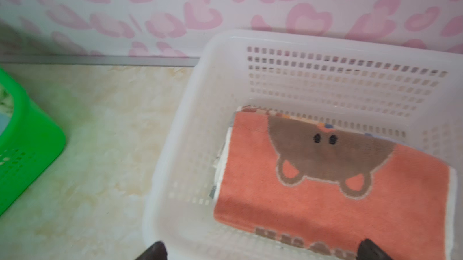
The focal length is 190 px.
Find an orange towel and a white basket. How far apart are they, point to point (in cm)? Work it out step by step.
Orange towel: pixel (329, 207), depth ≈ 23.0 cm
White basket: pixel (315, 41), depth ≈ 24.2 cm
Offset in the image plane ≈ 19.1 cm
Depth offset = 24.2 − 23.0 = 1.2 cm
Total distance = √(offset in the image plane² + depth offset²) = √(19.1² + 1.2²) = 19.1 cm
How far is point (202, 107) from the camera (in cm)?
24.5
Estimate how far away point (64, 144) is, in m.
0.337
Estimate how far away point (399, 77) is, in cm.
24.9
